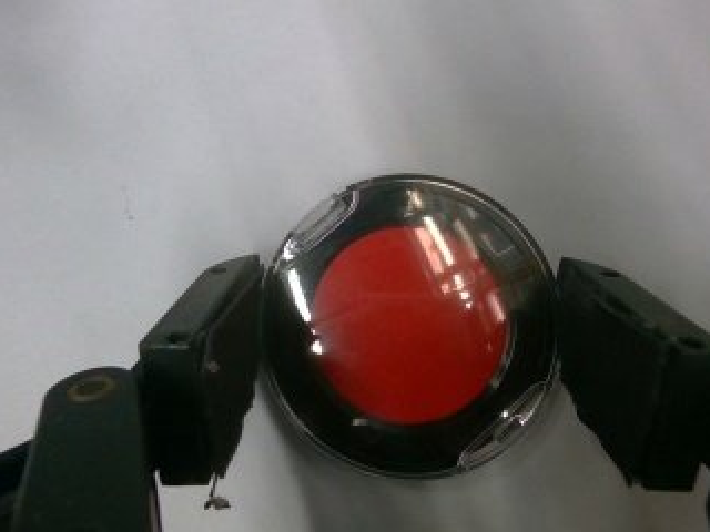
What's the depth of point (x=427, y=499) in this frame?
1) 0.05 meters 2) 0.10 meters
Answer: 2
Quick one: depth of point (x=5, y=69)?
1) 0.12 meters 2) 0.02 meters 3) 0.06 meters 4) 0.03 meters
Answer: 1
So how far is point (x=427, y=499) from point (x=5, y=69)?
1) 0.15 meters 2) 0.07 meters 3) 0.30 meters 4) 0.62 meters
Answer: 1
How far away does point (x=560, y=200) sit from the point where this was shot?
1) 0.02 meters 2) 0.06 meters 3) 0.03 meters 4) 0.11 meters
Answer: 4
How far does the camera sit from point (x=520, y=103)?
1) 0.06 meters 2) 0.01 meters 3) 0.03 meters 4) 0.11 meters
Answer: 4
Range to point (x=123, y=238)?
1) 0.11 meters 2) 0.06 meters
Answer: 1
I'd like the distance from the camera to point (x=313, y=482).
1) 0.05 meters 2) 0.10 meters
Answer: 2
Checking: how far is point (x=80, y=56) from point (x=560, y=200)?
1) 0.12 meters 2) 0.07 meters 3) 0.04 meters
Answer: 1
